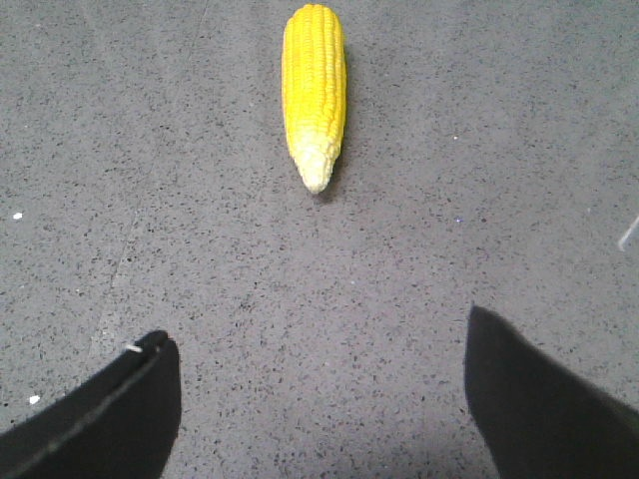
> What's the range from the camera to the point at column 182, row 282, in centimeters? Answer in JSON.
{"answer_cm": 30.5}
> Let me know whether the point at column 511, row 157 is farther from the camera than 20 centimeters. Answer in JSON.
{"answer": true}
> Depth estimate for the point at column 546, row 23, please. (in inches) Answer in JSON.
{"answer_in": 18.7}
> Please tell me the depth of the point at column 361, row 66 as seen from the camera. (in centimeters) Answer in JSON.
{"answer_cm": 43.6}
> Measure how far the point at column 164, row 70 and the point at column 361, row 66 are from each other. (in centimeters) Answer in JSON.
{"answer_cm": 17.3}
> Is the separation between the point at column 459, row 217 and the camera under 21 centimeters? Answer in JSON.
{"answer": false}
